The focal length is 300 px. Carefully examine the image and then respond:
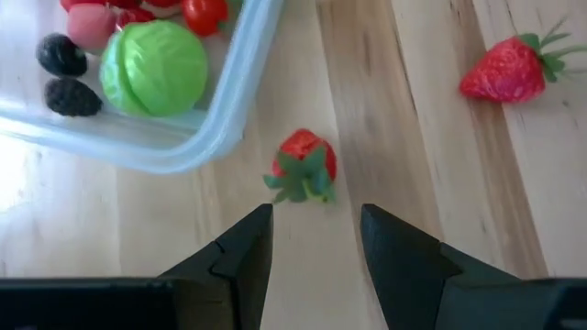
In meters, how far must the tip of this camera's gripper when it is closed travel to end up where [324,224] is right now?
0.051

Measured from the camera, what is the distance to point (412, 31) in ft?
0.560

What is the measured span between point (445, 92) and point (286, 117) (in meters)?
0.089

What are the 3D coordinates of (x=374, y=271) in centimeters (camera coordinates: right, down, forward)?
(2.5, 3.2, 9.2)

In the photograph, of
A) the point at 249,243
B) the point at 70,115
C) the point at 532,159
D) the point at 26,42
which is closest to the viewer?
the point at 249,243

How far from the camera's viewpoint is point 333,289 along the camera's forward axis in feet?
0.502

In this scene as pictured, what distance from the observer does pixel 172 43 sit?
14.4 cm

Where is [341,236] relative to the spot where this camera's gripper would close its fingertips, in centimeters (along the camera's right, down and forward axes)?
(1.4, 1.7, 4.7)

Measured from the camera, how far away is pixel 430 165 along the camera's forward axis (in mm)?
157

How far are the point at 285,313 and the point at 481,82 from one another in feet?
0.505

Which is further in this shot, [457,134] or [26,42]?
[26,42]

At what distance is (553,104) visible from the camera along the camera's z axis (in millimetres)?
154

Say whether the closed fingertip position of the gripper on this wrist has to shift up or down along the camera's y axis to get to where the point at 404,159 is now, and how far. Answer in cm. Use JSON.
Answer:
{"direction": "up", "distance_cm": 2.4}

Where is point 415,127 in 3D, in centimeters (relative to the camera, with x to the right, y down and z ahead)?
(6.5, -2.2, 16.1)

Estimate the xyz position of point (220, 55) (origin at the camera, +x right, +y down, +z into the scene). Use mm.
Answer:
(-46, -70, 183)

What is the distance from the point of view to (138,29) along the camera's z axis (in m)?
0.142

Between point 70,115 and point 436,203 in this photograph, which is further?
point 70,115

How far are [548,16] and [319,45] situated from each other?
0.416 feet

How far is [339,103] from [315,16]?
5.8 centimetres

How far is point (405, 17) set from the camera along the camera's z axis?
17.2cm

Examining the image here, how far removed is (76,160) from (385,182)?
18.8 centimetres

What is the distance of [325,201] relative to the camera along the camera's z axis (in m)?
0.158

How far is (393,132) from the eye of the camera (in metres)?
0.162

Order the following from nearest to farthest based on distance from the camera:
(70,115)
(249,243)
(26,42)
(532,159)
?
(249,243) < (532,159) < (70,115) < (26,42)

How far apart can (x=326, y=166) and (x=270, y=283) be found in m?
0.070

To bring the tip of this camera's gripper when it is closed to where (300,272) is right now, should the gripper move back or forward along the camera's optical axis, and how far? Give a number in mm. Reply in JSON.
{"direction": "forward", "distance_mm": 47}

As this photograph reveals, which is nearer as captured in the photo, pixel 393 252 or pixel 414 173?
pixel 393 252
